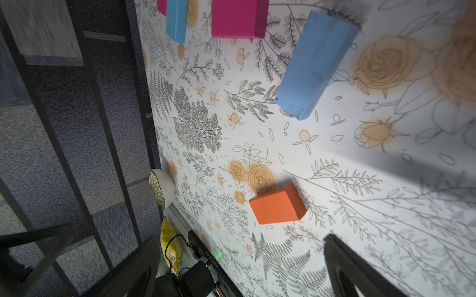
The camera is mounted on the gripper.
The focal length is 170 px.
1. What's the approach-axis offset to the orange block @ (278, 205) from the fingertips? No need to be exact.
Roughly 6 cm.
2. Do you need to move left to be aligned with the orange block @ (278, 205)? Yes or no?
No.
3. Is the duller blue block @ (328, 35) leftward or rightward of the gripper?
Right, that's it.
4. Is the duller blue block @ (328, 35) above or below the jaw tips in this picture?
The duller blue block @ (328, 35) appears above the jaw tips in the picture.
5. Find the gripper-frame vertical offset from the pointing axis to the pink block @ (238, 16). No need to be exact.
Shift 12 cm up.
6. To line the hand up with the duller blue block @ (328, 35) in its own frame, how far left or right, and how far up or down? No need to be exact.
You'd move 5 cm right and 10 cm up.
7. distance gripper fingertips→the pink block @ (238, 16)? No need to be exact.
Looks like 17 cm.
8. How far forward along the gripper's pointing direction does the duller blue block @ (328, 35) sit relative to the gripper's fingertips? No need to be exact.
Something like 6 cm.
